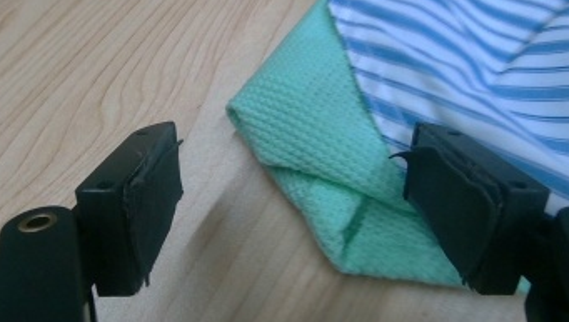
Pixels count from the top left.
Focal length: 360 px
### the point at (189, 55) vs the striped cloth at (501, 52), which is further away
That's the point at (189, 55).

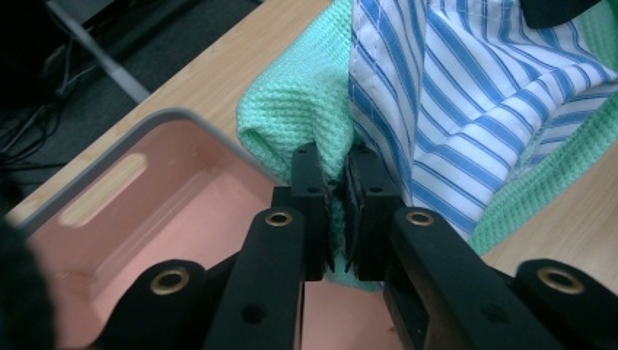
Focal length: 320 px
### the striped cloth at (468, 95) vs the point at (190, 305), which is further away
That's the striped cloth at (468, 95).

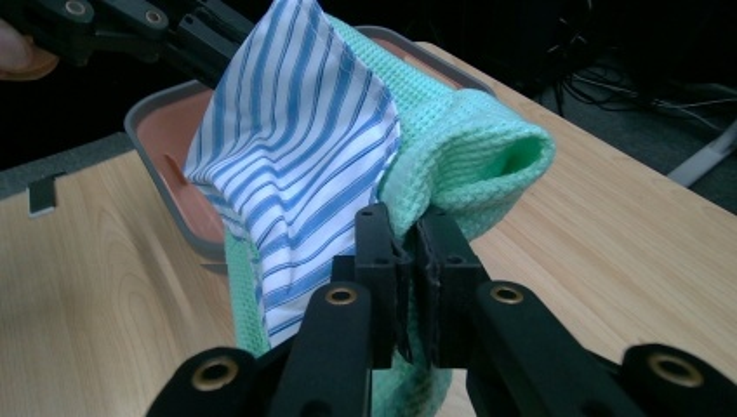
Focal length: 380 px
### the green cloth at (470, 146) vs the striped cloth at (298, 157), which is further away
That's the striped cloth.

